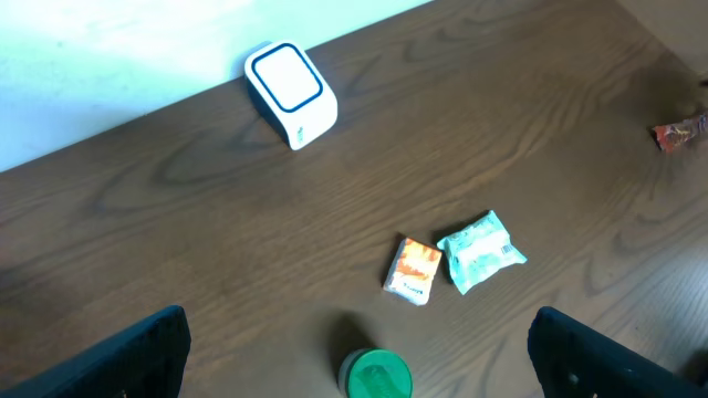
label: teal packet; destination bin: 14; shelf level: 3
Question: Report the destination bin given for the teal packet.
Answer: The teal packet should go in bin 14.

Question: If I'm looking through this camera, how far away is the point at pixel (378, 377)? Measure in inches.
Answer: ~14.0 inches

Question: what is distance of the orange packet at pixel (415, 271) to the camera
Measure in inches.
Answer: ~18.0 inches

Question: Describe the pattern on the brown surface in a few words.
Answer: Dark wood grain

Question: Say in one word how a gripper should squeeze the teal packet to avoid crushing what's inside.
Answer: Gently

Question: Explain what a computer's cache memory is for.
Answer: Cache memory keeps frequently used data close to the processor so it can be accessed quickly.

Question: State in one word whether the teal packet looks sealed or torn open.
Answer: Sealed

